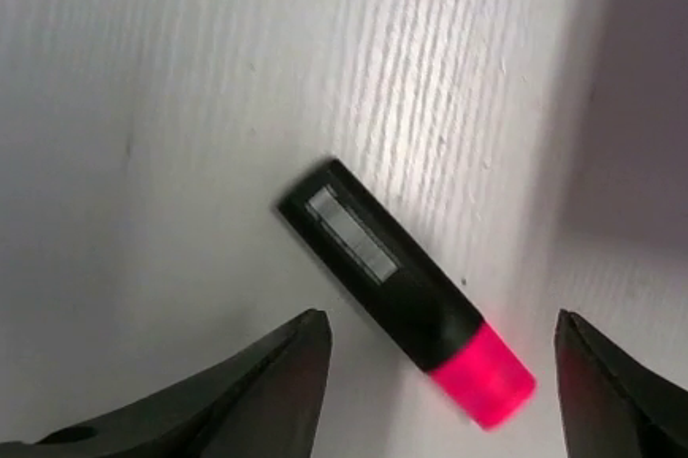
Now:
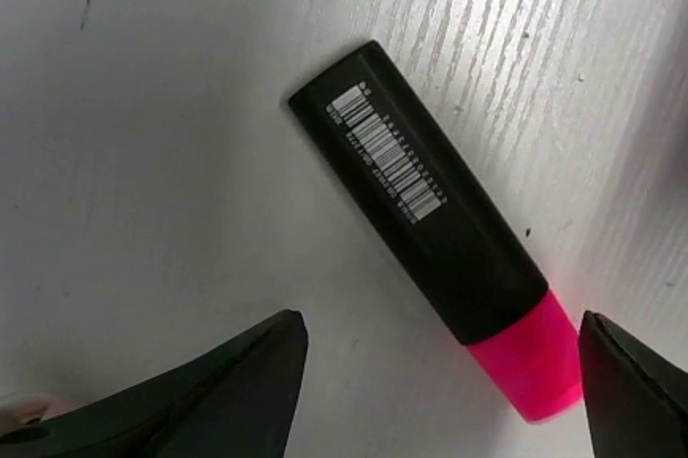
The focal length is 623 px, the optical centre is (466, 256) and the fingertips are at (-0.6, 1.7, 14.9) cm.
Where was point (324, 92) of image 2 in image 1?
[301, 194]
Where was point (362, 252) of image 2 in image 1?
[338, 310]
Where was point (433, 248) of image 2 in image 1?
[395, 300]
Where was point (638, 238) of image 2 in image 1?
[548, 276]
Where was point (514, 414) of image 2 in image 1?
[473, 430]
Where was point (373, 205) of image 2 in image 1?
[346, 273]
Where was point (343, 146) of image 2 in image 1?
[319, 232]
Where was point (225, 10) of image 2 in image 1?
[226, 148]
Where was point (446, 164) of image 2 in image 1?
[396, 237]
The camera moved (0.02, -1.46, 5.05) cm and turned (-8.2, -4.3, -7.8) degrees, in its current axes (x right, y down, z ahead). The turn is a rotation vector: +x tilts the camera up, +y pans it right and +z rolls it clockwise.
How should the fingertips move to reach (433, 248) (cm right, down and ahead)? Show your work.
Match in image 1: (395, 300)
Lens distortion: small
Without the rotation = (395, 300) rotated by (8.2, 4.3, 7.8) degrees = (443, 204)
Parallax in y = 204 - 248 = -44 px
Pixels from centre = 204 - 256 = -52 px
Depth = (focal length * move down - pixels from centre * move ahead) / parallax = (623 * (-1.46) - (-52) * 5.05) / (-44) = (-909.58 - (-262.6)) / (-44) = -646.98 / (-44) = 14.7 cm
Right of the camera = (x - centre x) * depth / focal length = (433 - 466) * 14.7 / 623 = -0.8 cm
Down from the camera = (y - centre y) * depth / focal length = (248 - 256) * 14.7 / 623 = -0.2 cm
Offset = (right, down, depth) - fingertips = (-0.8, -0.2, 14.7) - (-0.6, 1.7, 14.9) = (-0.2, -1.9, -0.2) cm
Between the fingers? maybe
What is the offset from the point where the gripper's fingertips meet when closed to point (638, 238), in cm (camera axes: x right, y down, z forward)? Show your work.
Match in image 1: (548, 276)
Lens distortion: small
Without the rotation = (548, 276) rotated by (8.2, 4.3, 7.8) degrees = (599, 201)
Parallax in x = 599 - 638 = -39 px
Pixels from centre = 599 - 466 = 133 px
Depth = (focal length * move right - pixels from centre * move ahead) / parallax = (623 * 0.02 - 133 * 5.05) / (-39) = (12.46 - 671.65) / (-39) = -659.19 / (-39) = 16.9 cm
Right of the camera = (x - centre x) * depth / focal length = (638 - 466) * 16.9 / 623 = 4.7 cm
Down from the camera = (y - centre y) * depth / focal length = (238 - 256) * 16.9 / 623 = -0.5 cm
Offset = (right, down, depth) - fingertips = (4.7, -0.5, 16.9) - (-0.6, 1.7, 14.9) = (5.3, -2.2, 2.0) cm
Between the fingers? no
